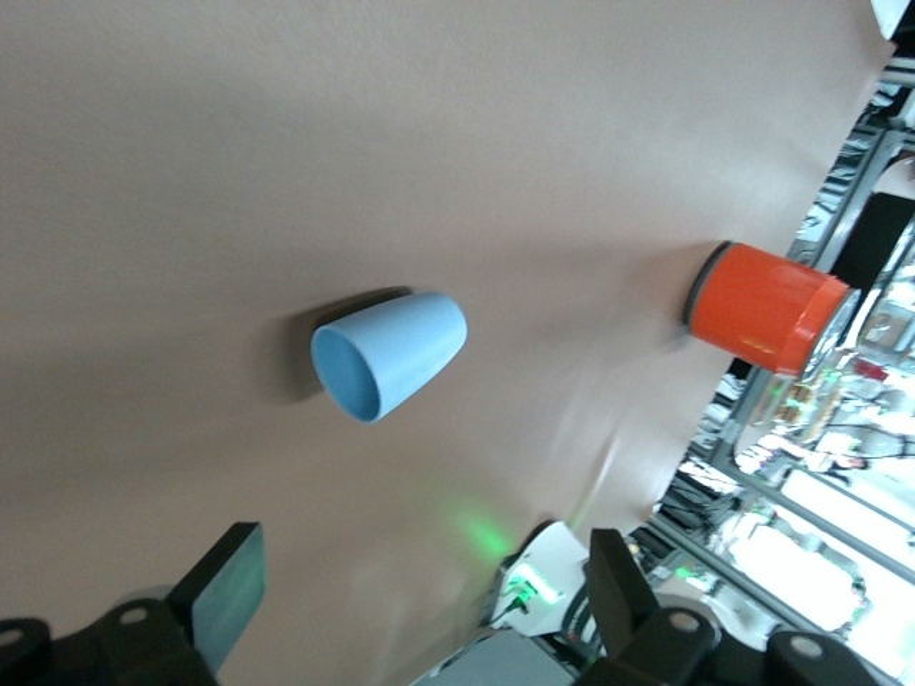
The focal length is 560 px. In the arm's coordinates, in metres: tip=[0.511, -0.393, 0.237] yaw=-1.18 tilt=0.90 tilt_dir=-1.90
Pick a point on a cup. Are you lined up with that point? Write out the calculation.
Cup: at (379, 353)
Going straight down, the gripper lands at: (143, 279)
Gap right in the picture ≈ 0.111 m
Gap up in the picture ≈ -0.078 m
Picture right, in the arm's axes = (cos(yaw), sin(yaw)) = (cos(-1.18), sin(-1.18)) = (0.381, -0.925)
Picture up, in the arm's axes = (-sin(yaw), cos(yaw)) = (0.925, 0.381)
Move = gap right × picture right + gap up × picture up = 0.111 × (0.381, -0.925) + (-0.078) × (0.925, 0.381) = (-0.030, -0.132) m
Target = tip + move = (0.511, -0.393) + (-0.030, -0.132) = (0.481, -0.525) m
Length of the move = √((-0.030)² + (-0.132)²) = 0.135 m
Lined up (within 0.02 m)? 0.135 ≥ 0.02, so no
